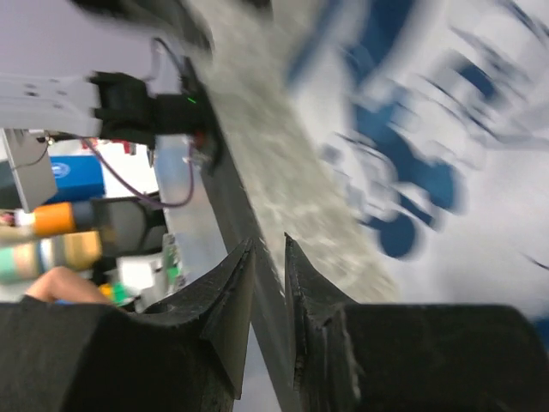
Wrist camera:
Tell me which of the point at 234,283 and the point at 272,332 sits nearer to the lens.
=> point at 234,283
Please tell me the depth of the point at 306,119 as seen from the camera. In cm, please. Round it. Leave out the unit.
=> 28
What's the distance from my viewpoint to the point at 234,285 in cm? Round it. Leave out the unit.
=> 9
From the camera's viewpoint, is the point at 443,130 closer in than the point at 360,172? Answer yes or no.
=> Yes
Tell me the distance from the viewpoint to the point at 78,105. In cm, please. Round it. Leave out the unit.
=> 41
